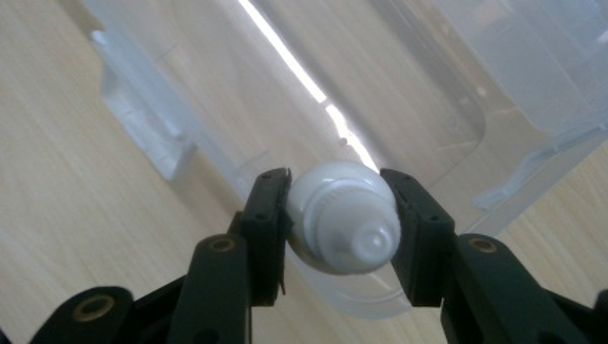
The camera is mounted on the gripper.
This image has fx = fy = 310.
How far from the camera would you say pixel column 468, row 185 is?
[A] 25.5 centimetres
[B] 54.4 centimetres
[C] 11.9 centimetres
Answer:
[A] 25.5 centimetres
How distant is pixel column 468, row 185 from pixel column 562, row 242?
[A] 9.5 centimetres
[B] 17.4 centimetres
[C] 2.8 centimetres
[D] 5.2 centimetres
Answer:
[A] 9.5 centimetres
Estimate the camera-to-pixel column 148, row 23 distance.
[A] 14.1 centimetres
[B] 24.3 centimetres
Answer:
[B] 24.3 centimetres
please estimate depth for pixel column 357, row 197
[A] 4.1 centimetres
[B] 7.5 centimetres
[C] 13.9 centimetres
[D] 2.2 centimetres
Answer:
[B] 7.5 centimetres
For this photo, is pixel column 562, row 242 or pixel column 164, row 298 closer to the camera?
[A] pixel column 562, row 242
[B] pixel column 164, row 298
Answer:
[B] pixel column 164, row 298
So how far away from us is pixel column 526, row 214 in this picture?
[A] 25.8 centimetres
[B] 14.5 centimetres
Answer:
[A] 25.8 centimetres
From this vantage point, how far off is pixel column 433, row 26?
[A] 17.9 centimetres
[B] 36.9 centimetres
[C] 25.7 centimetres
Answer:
[C] 25.7 centimetres
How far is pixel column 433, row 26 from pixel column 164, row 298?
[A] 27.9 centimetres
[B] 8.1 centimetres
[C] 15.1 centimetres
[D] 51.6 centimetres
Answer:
[A] 27.9 centimetres
